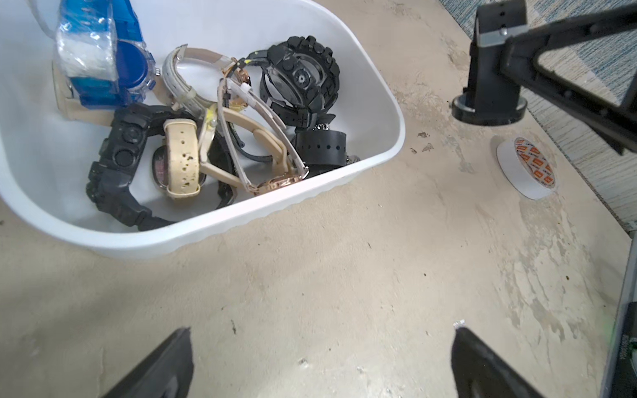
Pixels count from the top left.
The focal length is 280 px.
Prompt: Let me know whether the tabletop located at <326, 275> is farther from the camera than 30 cm. Return a boolean.
Response: False

Prompt: Compute the norm of the vector from the tabletop located at <326, 275> to the spot at pixel <596, 297>. In centimeters, please. Round it. Use a full sentence.
Response: The direct distance between the tabletop located at <326, 275> and the spot at pixel <596, 297> works out to 38 cm.

Prompt: How far back from the lens is the spot at pixel <348, 95>, in centimeters? Round it. Use a full sentence.
Response: From where the picture was taken, the spot at pixel <348, 95> is about 26 cm away.

